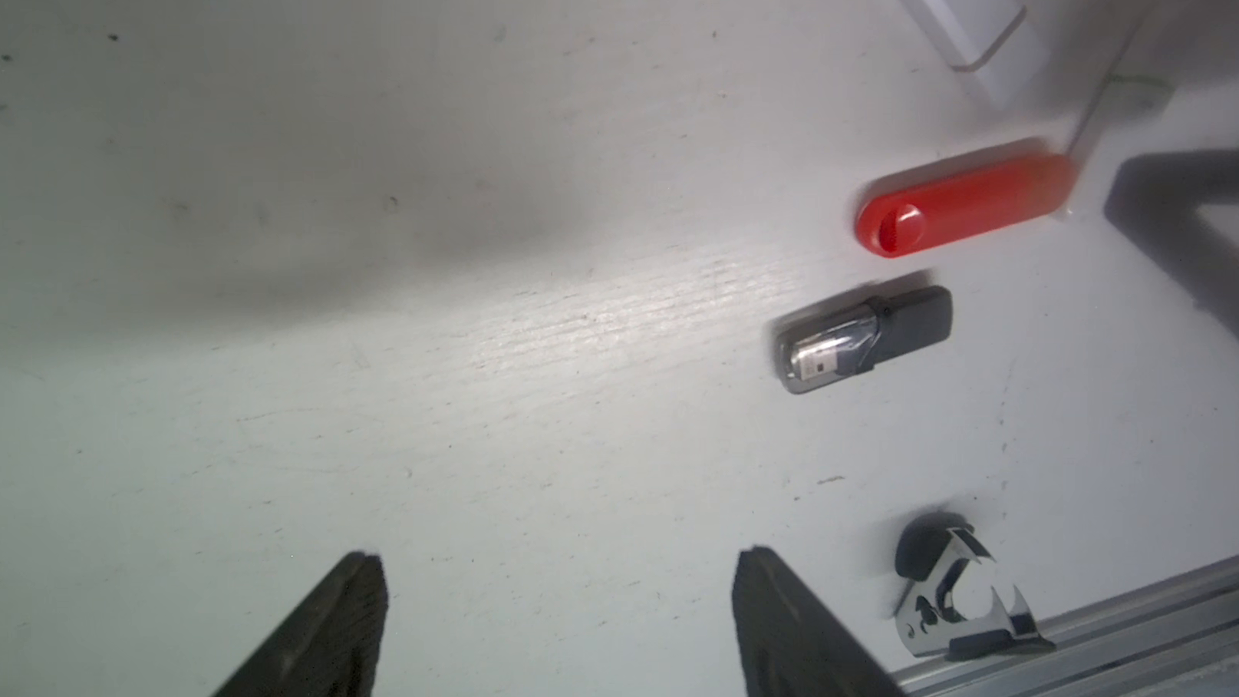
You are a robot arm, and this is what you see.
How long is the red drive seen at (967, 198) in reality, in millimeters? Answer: At full length, the red drive seen at (967, 198) measures close to 69 mm.
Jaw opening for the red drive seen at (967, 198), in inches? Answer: The breadth of the red drive seen at (967, 198) is about 0.7 in.
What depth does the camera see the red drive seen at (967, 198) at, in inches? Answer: The z-distance from the camera to the red drive seen at (967, 198) is 5.7 in.
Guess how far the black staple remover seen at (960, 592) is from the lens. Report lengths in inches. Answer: Along the camera's viewing axis, the black staple remover seen at (960, 592) is 7.5 in out.
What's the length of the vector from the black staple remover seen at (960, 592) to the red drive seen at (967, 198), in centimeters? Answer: The red drive seen at (967, 198) lies at a distance from the black staple remover seen at (960, 592) of about 14.1 cm.
